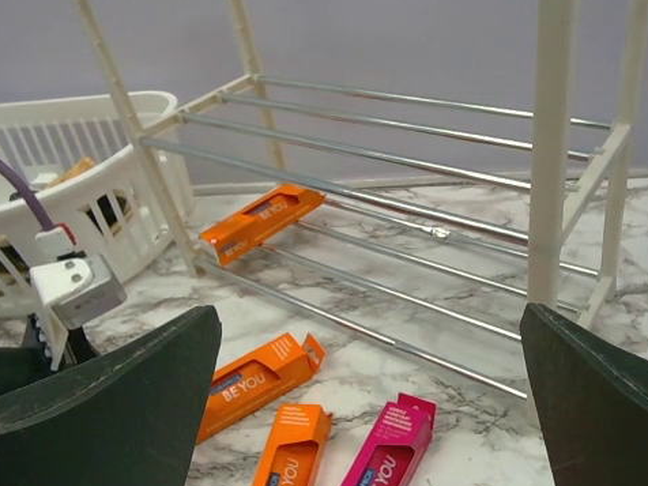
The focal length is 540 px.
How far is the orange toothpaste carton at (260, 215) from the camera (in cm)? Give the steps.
Real span: about 4.5 cm
Edges: (253, 203), (273, 234)
Apparent span = sqrt((273 - 253)^2 + (234 - 203)^2) = 37 px
Depth = focal length * real span / apparent span = 540 * 4.5 / 37 = 65.7 cm
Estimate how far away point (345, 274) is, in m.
0.617
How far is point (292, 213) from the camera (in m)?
0.679
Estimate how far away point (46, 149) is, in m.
0.822
